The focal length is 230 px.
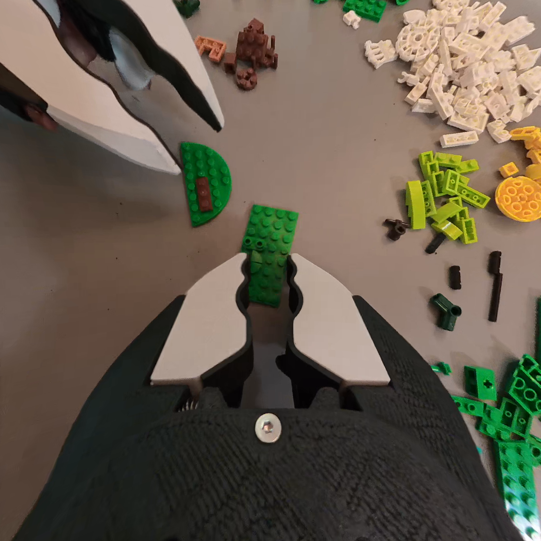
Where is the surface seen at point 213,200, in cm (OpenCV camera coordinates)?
(-3.9, -4.8, 15.7)

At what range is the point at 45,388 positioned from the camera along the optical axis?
0.139 meters

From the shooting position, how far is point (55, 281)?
0.151 meters

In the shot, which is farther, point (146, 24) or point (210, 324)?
point (146, 24)

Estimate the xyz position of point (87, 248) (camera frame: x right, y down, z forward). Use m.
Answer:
(-0.125, -0.015, 0.155)

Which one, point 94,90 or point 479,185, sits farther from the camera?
point 479,185

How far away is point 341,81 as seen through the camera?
0.578 ft

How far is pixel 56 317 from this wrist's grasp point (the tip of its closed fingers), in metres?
0.143

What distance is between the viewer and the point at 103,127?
103 millimetres

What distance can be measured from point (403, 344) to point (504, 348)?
124mm

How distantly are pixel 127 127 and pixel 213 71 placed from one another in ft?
0.385

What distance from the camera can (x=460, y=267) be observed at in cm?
15.0

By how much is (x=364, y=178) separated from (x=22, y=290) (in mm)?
244

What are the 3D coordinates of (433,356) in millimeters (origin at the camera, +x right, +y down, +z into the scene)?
(101, 53, 140)

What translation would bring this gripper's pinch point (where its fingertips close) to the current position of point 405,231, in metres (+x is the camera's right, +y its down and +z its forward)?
(0.087, -0.017, 0.001)

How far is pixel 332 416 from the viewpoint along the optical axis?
52 mm

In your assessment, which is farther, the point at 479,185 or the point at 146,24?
the point at 479,185

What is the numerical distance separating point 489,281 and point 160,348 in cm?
19.4

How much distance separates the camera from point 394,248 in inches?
6.03

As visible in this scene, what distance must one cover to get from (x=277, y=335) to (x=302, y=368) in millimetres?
74

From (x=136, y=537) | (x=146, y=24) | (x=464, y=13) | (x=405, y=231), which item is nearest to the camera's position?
(x=136, y=537)

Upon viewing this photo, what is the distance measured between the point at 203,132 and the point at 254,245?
97 mm

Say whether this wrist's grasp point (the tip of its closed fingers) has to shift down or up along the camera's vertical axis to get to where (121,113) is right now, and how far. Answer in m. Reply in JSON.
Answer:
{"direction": "up", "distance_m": 0.064}

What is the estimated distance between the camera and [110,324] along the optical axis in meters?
0.146

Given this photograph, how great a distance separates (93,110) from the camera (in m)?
0.100

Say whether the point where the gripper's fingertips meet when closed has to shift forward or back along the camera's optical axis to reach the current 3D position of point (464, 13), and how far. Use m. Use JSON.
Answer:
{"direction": "forward", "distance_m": 0.025}

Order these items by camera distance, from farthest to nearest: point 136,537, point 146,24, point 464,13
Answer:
point 464,13 → point 146,24 → point 136,537
